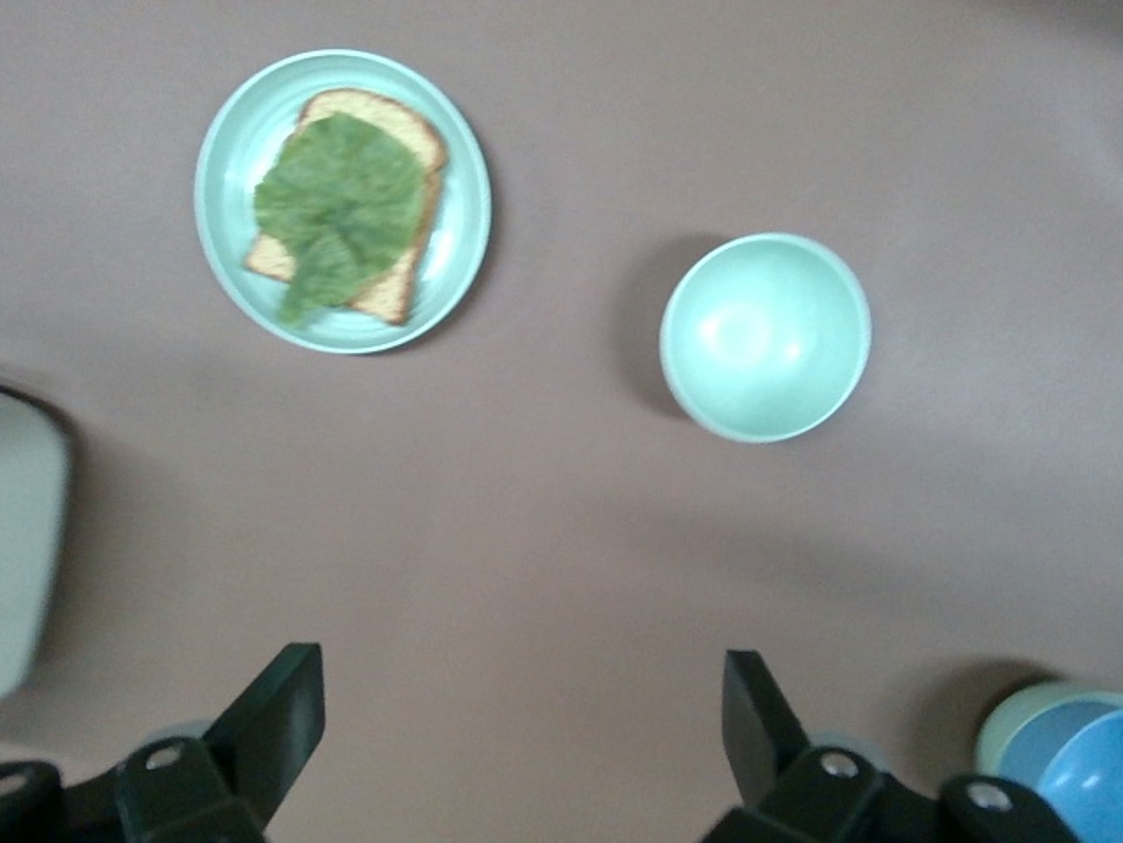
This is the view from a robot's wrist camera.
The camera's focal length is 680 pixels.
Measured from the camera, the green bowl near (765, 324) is 48.6 cm away.
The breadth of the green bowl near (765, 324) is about 13.9 cm.
